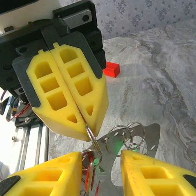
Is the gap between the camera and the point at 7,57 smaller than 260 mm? yes
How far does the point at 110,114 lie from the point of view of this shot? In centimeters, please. Maybe 37.1 cm.
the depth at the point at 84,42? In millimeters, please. Looks like 113 mm.
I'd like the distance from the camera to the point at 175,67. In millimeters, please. Its depth is about 451 mm.
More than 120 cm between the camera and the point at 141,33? no
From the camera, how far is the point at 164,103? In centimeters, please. Around 36.6 cm.
